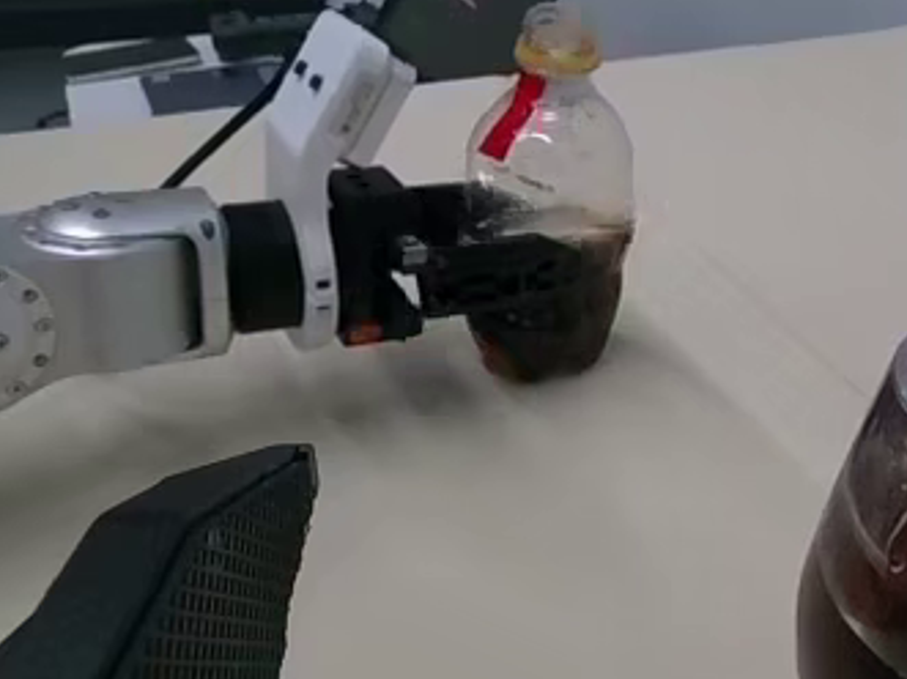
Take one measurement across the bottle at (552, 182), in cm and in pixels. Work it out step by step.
Real span ≈ 15.1 cm
Opposite edges: (552, 6), (552, 376)
Span in the image = 376 - 6 = 370 px
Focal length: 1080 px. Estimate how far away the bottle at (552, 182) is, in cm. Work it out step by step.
Depth = focal length * real span / span in the image = 1080 * 15.1 / 370 = 44.1 cm
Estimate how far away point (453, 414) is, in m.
0.451
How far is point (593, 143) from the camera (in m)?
0.420
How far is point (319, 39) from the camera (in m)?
0.385
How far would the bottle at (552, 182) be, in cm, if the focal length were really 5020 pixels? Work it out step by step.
Depth = focal length * real span / span in the image = 5020 * 15.1 / 370 = 204.9 cm
